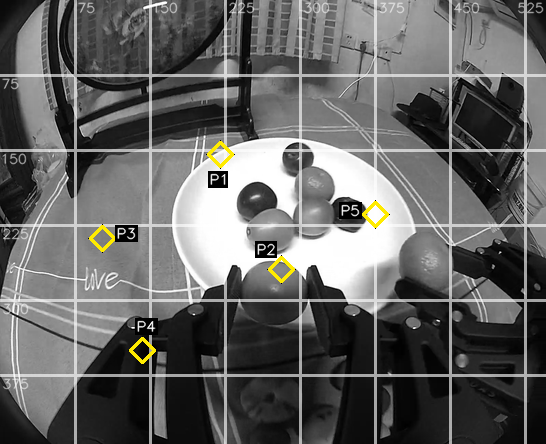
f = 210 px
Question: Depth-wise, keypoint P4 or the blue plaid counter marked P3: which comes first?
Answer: That would be keypoint P4.

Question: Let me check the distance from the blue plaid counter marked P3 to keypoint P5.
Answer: It's about 327mm.

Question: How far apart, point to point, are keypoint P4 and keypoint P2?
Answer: approx 79mm

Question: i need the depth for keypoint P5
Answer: 231mm.

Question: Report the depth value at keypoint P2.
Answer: It's about 110mm away.

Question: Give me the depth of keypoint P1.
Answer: About 252mm from the camera.

